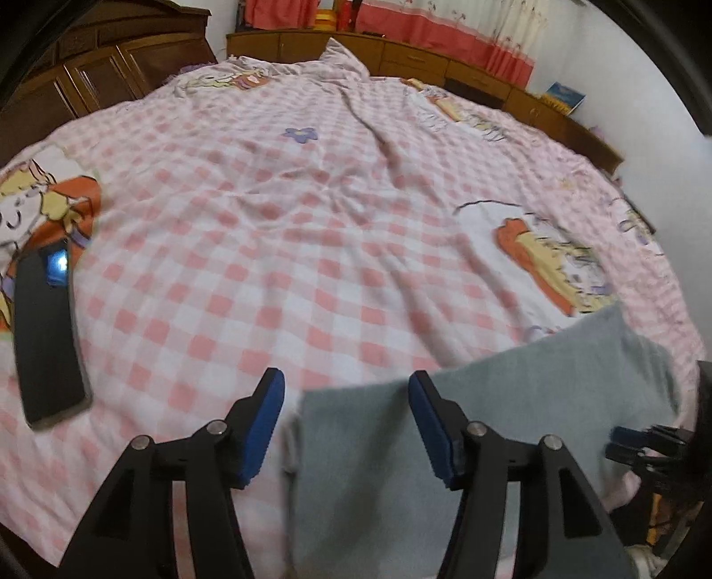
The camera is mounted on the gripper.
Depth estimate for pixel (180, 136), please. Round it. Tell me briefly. Maybe 0.29 meters.
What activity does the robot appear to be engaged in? Handling or folding a grey cloth.
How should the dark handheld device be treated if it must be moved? It should be gripped gently by its edges so that the screen is not pressed or scratched.
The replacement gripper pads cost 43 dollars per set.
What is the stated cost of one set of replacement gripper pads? One set of replacement gripper pads costs 43 dollars.
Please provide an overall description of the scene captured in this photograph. The photograph shows a bed covered with a pink and white checkered sheet decorated with cartoon figures. A grey cloth and a dark phone lie on the bed, while black gripper fingers with blue tips appear in the foreground. Wooden furniture and red and white curtains are visible in the background.
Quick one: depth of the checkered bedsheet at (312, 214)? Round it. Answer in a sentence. I'd estimate 0.27 meters.
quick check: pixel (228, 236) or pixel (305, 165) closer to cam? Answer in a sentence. I'd say pixel (228, 236).
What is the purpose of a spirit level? A spirit level is used to check whether a surface is exactly horizontal or vertical.
